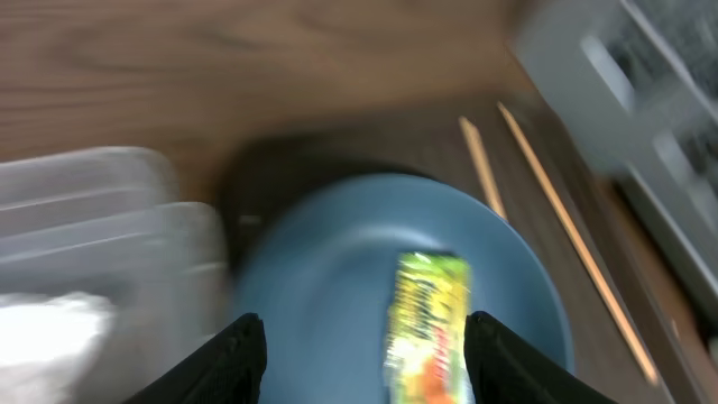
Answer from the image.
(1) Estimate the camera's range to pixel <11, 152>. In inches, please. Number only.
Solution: 10
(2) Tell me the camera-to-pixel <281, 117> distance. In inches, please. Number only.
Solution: 12
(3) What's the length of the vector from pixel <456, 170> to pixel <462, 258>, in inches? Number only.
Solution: 3
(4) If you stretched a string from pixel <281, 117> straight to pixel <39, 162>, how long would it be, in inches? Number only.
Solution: 7
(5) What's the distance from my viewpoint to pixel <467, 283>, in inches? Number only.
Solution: 10
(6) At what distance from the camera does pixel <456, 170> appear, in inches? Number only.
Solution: 12
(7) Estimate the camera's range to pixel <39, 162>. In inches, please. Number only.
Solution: 10
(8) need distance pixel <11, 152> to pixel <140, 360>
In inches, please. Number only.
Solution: 7
